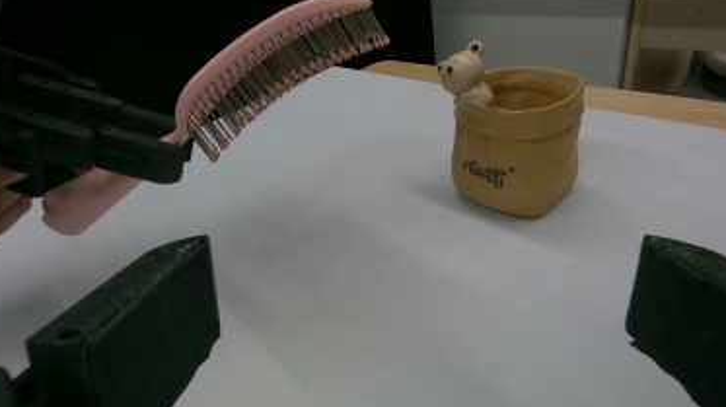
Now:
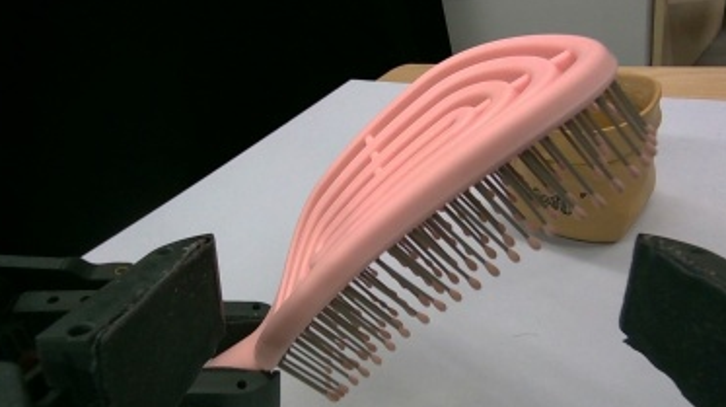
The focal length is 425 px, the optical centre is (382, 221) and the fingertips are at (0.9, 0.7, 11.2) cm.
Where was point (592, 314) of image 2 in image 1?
[516, 275]
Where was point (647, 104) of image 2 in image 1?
[567, 96]
